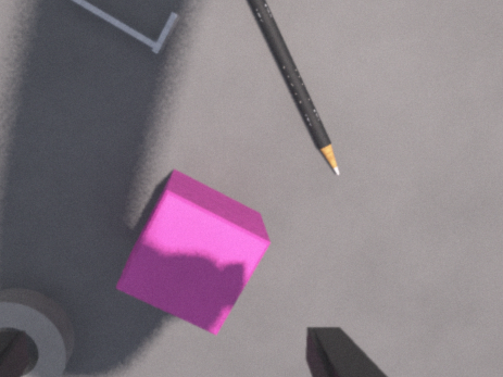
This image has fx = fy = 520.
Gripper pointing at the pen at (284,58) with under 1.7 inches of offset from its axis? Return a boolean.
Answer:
False
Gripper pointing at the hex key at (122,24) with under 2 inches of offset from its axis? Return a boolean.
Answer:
False
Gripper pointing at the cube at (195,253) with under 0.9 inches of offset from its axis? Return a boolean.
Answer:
True
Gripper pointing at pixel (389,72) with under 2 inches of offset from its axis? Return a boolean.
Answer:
False
